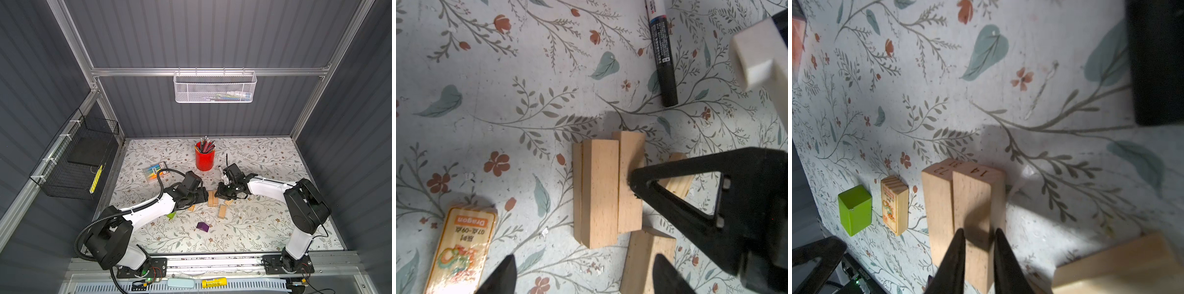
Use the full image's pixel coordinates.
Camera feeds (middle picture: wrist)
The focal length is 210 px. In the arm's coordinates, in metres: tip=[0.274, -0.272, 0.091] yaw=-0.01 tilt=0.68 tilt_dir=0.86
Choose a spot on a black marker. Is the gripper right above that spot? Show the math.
Black marker: at (660, 43)
Where the gripper would land: (535, 220)
Gap right in the image ≈ 0.120 m
Gap up in the image ≈ 0.149 m
Image right, in the arm's axes = (cos(yaw), sin(yaw)) = (cos(-0.01), sin(-0.01)) = (1.000, -0.010)
Image up, in the arm's axes = (-sin(yaw), cos(yaw)) = (0.010, 1.000)
Move = gap right × image right + gap up × image up = 0.120 × (1.000, -0.010) + 0.149 × (0.010, 1.000) = (0.121, 0.148) m
New position = tip + move = (0.274, -0.272) + (0.121, 0.148) = (0.395, -0.124) m
Distance to move = √(0.121² + 0.148²) = 0.191 m
Lined up (within 0.02 m)? 0.191 ≥ 0.02, so no
